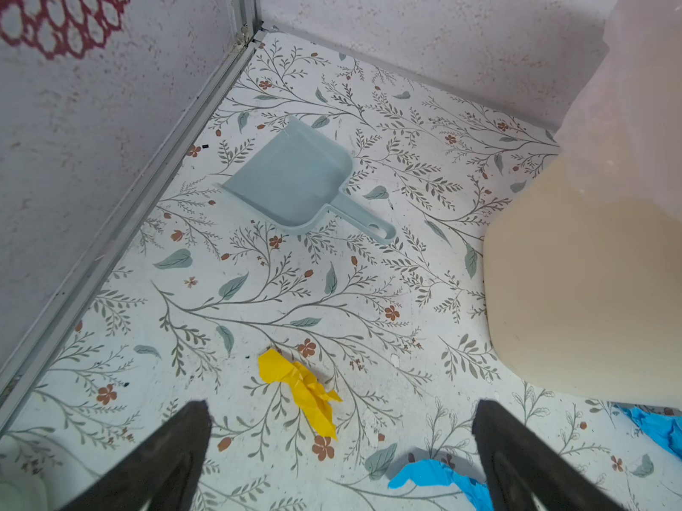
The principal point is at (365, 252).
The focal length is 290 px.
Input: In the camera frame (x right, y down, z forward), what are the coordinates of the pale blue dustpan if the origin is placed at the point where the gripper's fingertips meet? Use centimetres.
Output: (-5.4, -13.4, 23.9)
